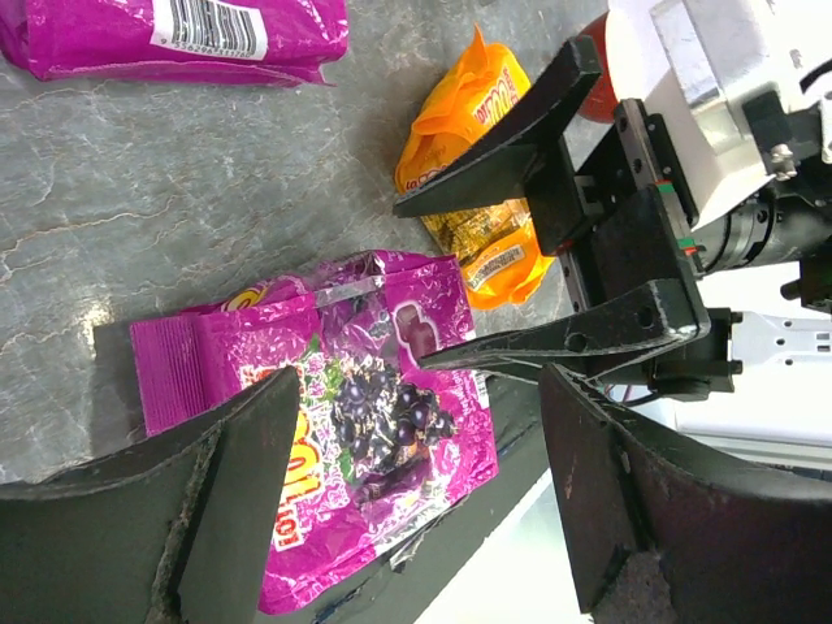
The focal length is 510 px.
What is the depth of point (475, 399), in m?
0.294
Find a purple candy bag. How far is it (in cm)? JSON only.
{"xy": [394, 438], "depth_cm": 25.8}
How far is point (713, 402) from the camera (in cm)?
79.7
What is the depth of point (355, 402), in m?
0.239
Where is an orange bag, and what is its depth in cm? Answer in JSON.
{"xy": [492, 241], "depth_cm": 36.2}
